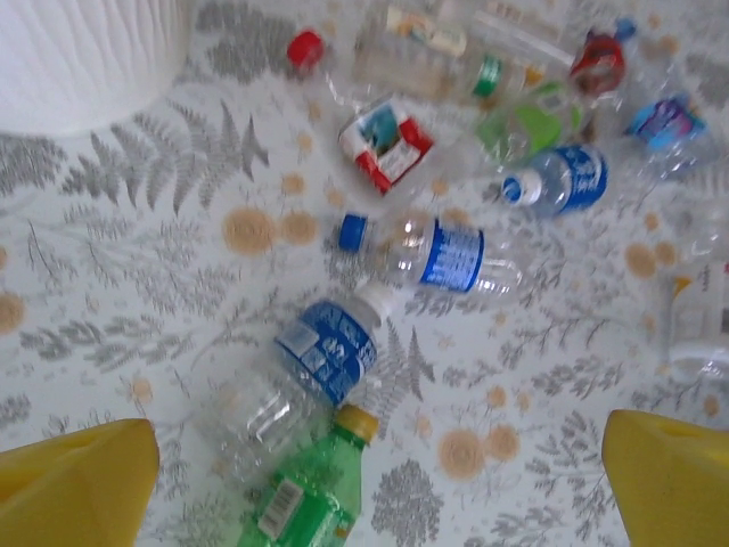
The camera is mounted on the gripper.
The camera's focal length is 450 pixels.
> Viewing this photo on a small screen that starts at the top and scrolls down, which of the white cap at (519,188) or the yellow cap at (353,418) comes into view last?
the yellow cap
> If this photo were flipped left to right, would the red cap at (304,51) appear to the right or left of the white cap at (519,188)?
right
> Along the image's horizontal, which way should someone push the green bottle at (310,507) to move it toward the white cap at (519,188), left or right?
right
